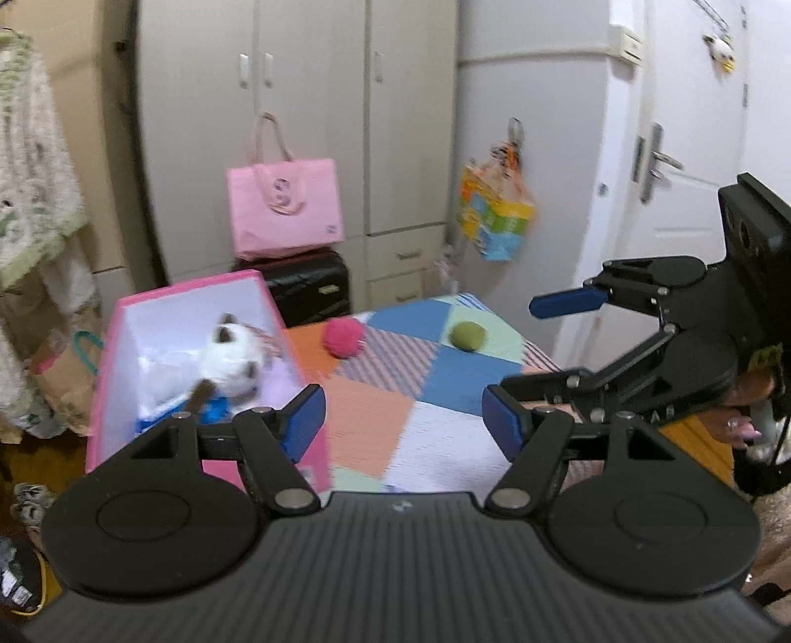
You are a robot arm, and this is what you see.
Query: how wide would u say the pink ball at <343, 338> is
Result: The pink ball at <343, 338>: about 5.8 centimeters.
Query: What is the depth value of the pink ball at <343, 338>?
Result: Its depth is about 49.0 centimeters.
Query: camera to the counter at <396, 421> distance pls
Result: It's roughly 40.7 centimeters from the lens.
